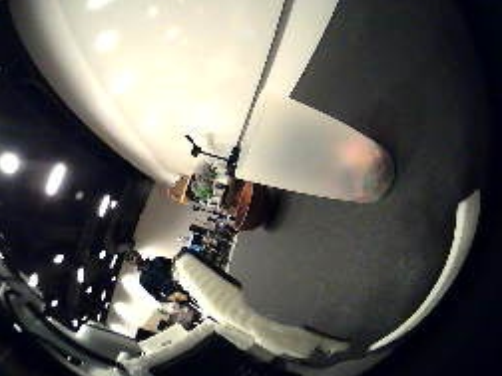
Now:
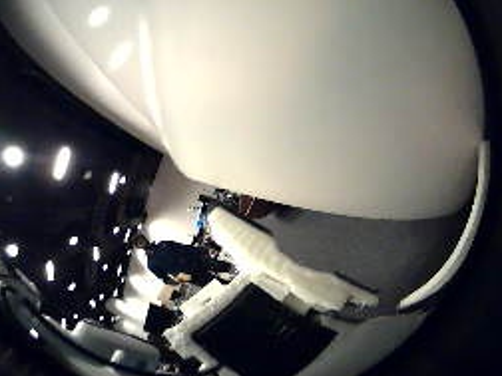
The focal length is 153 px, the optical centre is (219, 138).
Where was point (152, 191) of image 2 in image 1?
[141, 219]
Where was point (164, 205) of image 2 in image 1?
[151, 235]
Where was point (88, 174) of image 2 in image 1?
[80, 194]
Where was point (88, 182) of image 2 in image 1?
[79, 202]
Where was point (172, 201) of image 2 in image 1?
[160, 231]
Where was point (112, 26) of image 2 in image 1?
[126, 60]
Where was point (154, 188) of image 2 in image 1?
[143, 216]
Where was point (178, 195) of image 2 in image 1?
[166, 226]
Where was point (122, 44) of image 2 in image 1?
[132, 77]
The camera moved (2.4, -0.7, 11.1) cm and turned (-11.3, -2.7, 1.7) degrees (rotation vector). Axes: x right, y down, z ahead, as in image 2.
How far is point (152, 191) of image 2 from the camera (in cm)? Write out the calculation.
In image 1: (141, 219)
Lens distortion: too large to triangulate
Estimated depth: about 588.8 cm
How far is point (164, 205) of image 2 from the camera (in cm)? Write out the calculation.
In image 1: (151, 235)
Lens distortion: too large to triangulate
Estimated depth: about 565.0 cm
